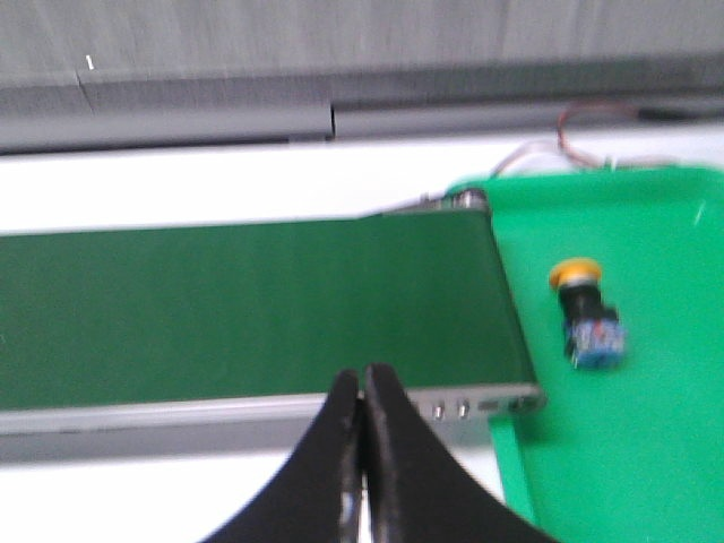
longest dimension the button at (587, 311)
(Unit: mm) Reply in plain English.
The longest measurement of the button at (587, 311) is around 80 mm.
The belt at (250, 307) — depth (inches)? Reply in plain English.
In this image, the depth of the belt at (250, 307) is roughly 13.7 in.
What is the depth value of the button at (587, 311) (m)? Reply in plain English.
The button at (587, 311) has a depth from the camera of 0.380 m.
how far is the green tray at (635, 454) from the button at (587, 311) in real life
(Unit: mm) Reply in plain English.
The distance of the button at (587, 311) from the green tray at (635, 454) is about 92 mm.
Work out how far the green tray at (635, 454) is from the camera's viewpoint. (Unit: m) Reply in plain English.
The camera sees the green tray at (635, 454) at a depth of 0.343 m.
